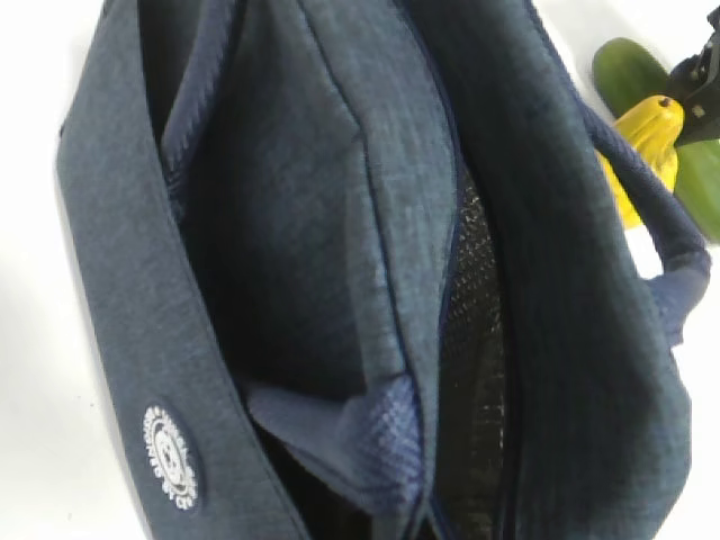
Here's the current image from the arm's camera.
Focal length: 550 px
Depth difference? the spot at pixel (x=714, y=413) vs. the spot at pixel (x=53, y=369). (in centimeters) 12.3cm
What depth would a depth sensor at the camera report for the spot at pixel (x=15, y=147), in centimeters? 28.4cm
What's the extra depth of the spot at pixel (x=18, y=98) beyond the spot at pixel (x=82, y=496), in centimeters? 4.4cm
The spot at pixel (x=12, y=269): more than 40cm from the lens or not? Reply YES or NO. NO
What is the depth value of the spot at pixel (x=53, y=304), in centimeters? 26.7cm
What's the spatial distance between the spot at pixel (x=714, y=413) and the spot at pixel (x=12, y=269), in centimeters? 43.7cm
